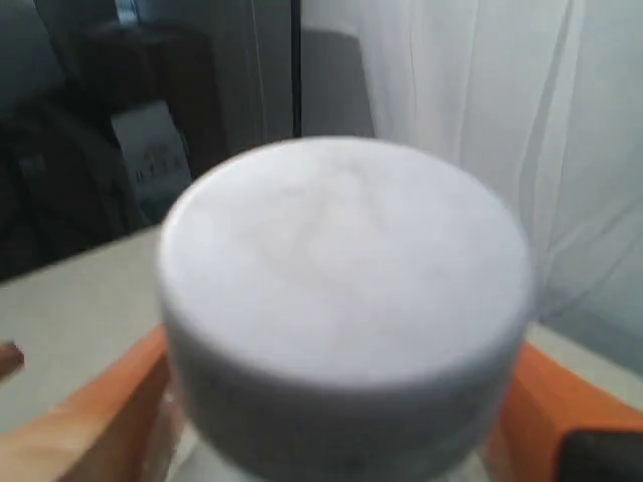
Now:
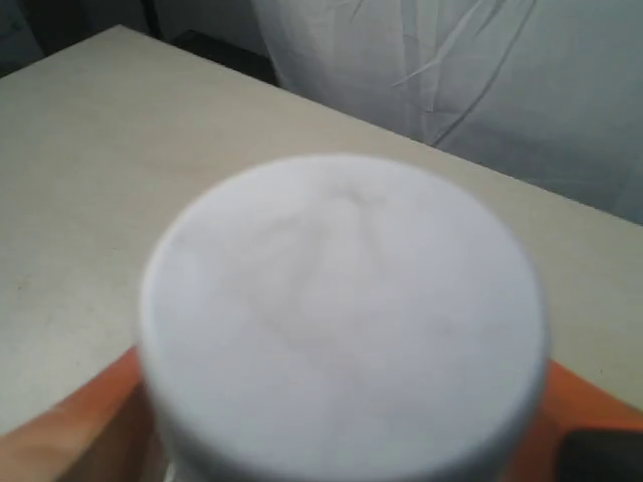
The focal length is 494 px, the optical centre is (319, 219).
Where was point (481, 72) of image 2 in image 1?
[595, 256]
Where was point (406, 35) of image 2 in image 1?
[525, 212]
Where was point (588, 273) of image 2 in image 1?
out of view
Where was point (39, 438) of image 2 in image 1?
on the gripper
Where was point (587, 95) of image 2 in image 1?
out of view
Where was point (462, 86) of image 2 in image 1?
[575, 263]
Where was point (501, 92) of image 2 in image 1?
[613, 276]
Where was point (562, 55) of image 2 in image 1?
out of view
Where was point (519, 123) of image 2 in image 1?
[629, 306]
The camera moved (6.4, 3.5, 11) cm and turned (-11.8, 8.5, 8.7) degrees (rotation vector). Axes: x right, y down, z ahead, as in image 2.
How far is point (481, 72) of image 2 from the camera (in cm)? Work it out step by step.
In image 1: (595, 256)
Lens distortion: small
Without the rotation = (595, 256) rotated by (11.8, -8.5, -8.7) degrees = (503, 120)
Disparity in y = 120 − 72 = 48 px
Pixels from centre = 120 − 219 = -99 px
Depth = (focal length × move down − pixels from centre × move ahead) ÷ disparity = (494 × 3.5 − (-99) × 11) ÷ 48 = (1729 − (-1089)) ÷ 48 = 2818 ÷ 48 = 58.7 cm
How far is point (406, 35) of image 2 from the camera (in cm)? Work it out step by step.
In image 1: (525, 212)
Lens distortion: small
Without the rotation = (525, 212) rotated by (11.8, -8.5, -8.7) degrees = (437, 86)
Disparity in y = 86 − 35 = 51 px
Pixels from centre = 86 − 219 = -133 px
Depth = (focal length × move down − pixels from centre × move ahead) ÷ disparity = (494 × 3.5 − (-133) × 11) ÷ 51 = (1729 − (-1463)) ÷ 51 = 3192 ÷ 51 = 62.6 cm
